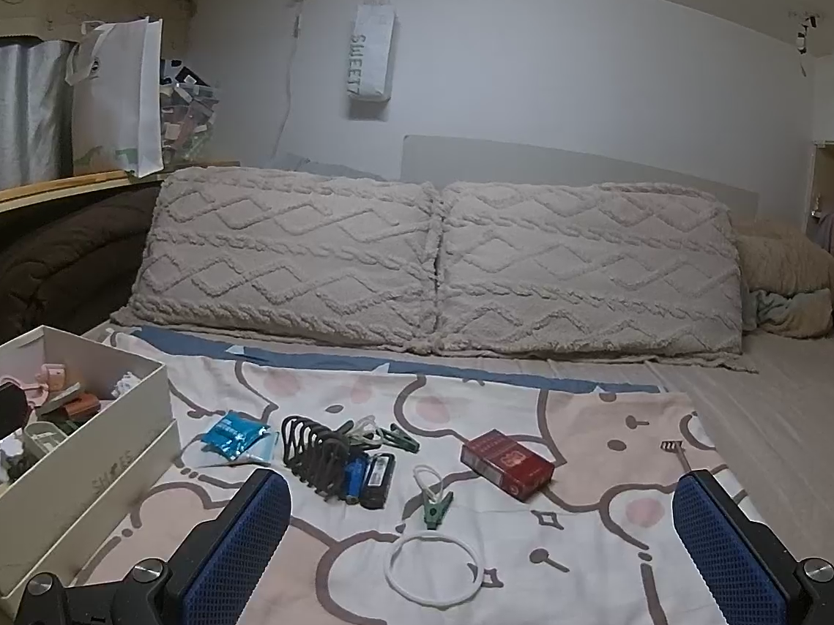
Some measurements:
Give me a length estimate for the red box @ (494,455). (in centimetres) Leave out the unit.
9.4
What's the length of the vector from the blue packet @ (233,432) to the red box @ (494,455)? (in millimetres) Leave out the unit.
297
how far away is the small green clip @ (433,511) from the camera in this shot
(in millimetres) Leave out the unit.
407
